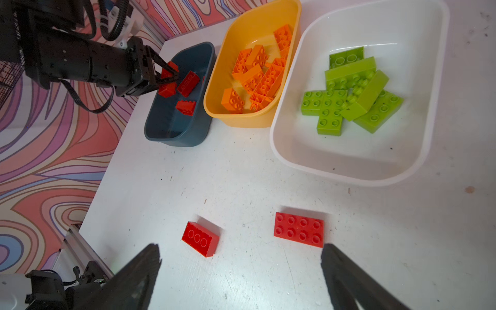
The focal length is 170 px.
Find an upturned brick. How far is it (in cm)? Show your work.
Position in the image: (201, 239)
Endpoints: (184, 230), (216, 248)
Span in the image = √((216 − 184)² + (248 − 230)²) = 37 px
True span ≈ 6.7 cm
Distance from the camera = focal length × true span ÷ span in the image = 170 × 6.7 ÷ 37 = 30.8 cm
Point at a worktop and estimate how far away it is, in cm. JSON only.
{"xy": [241, 174], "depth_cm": 32.6}
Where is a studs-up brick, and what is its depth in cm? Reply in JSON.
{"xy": [299, 229], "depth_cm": 23.4}
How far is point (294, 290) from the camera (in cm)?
23.0
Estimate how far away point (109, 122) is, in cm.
63.3
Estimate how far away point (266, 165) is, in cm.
30.8
